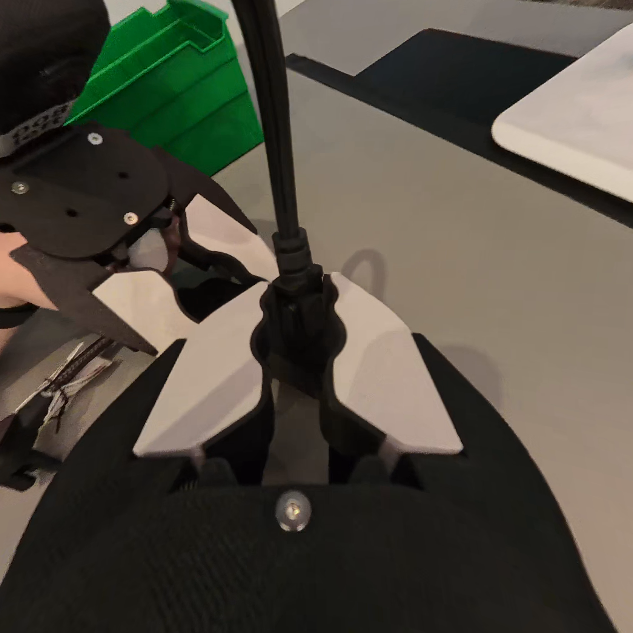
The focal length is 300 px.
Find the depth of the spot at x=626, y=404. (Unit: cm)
Depth: 13.8 cm.
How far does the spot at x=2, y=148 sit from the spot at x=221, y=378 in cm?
The distance is about 12.0 cm.
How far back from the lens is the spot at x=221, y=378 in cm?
That's 8.0 cm.
